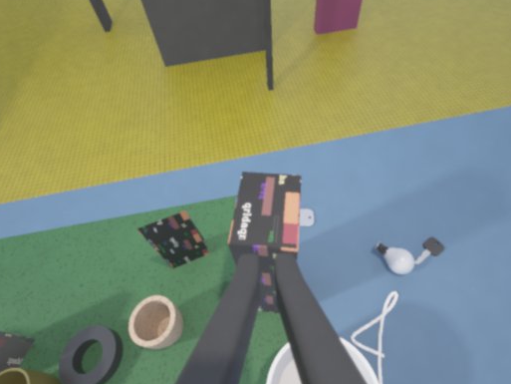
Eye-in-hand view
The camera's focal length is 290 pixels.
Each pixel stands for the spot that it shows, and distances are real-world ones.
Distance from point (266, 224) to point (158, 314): 0.23 m
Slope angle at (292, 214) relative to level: 0°
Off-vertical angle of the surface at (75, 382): 90°
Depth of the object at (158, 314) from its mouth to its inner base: 0.05 m
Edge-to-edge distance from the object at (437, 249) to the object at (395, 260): 0.01 m
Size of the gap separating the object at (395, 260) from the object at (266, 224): 0.10 m
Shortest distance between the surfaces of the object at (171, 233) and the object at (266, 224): 0.07 m
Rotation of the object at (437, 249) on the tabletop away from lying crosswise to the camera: 35°
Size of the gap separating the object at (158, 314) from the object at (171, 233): 0.05 m
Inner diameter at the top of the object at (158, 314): 0.04 m
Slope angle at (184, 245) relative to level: 90°
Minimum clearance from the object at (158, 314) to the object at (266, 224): 0.08 m
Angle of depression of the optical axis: 57°
